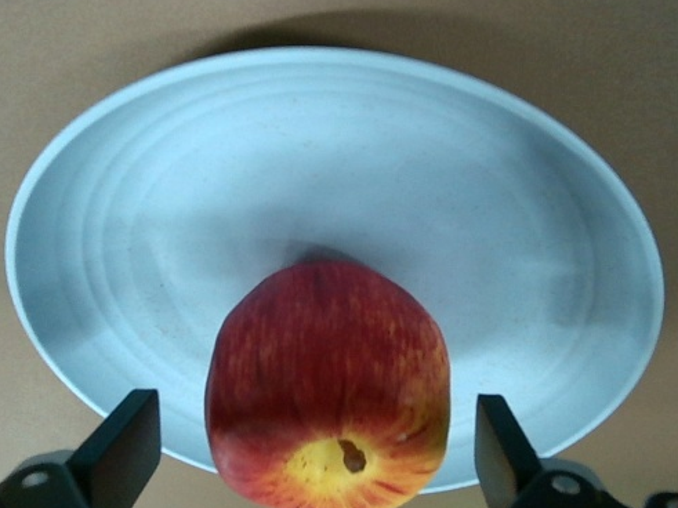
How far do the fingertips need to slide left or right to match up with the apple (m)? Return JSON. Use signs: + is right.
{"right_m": 0.005}
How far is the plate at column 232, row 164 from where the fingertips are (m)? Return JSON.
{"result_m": 0.083}
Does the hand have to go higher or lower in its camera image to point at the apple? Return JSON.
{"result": "up"}
